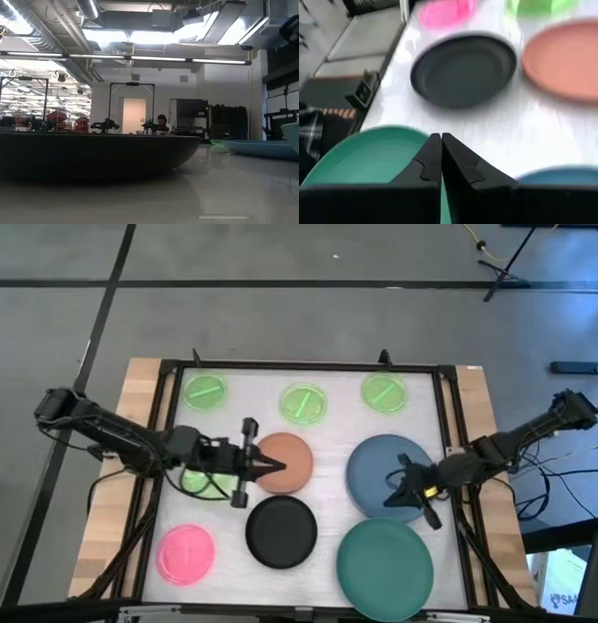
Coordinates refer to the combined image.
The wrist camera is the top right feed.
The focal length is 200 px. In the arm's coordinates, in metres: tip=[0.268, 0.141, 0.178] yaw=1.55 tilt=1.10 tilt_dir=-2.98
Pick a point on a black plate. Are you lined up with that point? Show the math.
Black plate: pixel (463, 62)
Going straight down, the gripper lands at: (482, 221)
Offset right in the picture ~ 0.019 m, ignoring height (the point only appears left of the landing spot because of the viewpoint)
Offset up in the picture ~ 0.295 m
Picture right, in the arm's axes = (cos(yaw), sin(yaw)) = (cos(1.55), sin(1.55)) = (0.021, 1.000)
Picture up, in the arm's axes = (-sin(yaw), cos(yaw)) = (-1.000, 0.021)
Move = offset right * picture right + offset up * picture up = 0.019 * (0.021, 1.000) + 0.295 * (-1.000, 0.021) = (-0.295, 0.025) m
New position = tip + move = (0.268, 0.141) + (-0.295, 0.025) = (-0.027, 0.166) m
Distance to move = sqrt((-0.295)**2 + 0.025**2) = 0.296 m
Lined up (within 0.02 m)? 0.296 >= 0.02, so no
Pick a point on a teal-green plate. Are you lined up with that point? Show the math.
Teal-green plate: pixel (367, 158)
Going straight down, the gripper lands at: (482, 221)
Offset right in the picture ~ -0.171 m
Offset up in the picture ~ 0.108 m
Picture right, in the arm's axes = (cos(yaw), sin(yaw)) = (cos(1.55), sin(1.55)) = (0.021, 1.000)
Picture up, in the arm's axes = (-sin(yaw), cos(yaw)) = (-1.000, 0.021)
Move = offset right * picture right + offset up * picture up = -0.171 * (0.021, 1.000) + 0.108 * (-1.000, 0.021) = (-0.112, -0.169) m
New position = tip + move = (0.268, 0.141) + (-0.112, -0.169) = (0.156, -0.028) m
Distance to move = sqrt((-0.112)**2 + (-0.169)**2) = 0.203 m
Lined up (within 0.02 m)? 0.203 >= 0.02, so no
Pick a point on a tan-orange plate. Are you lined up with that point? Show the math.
Tan-orange plate: pixel (576, 59)
Going straight down, the gripper lands at: (482, 221)
Offset right in the picture ~ 0.201 m
Offset up in the picture ~ 0.231 m
Picture right, in the arm's axes = (cos(yaw), sin(yaw)) = (cos(1.55), sin(1.55)) = (0.021, 1.000)
Picture up, in the arm's axes = (-sin(yaw), cos(yaw)) = (-1.000, 0.021)
Move = offset right * picture right + offset up * picture up = 0.201 * (0.021, 1.000) + 0.231 * (-1.000, 0.021) = (-0.227, 0.206) m
New position = tip + move = (0.268, 0.141) + (-0.227, 0.206) = (0.041, 0.347) m
Distance to move = sqrt((-0.227)**2 + 0.206**2) = 0.307 m
Lined up (within 0.02 m)? 0.307 >= 0.02, so no
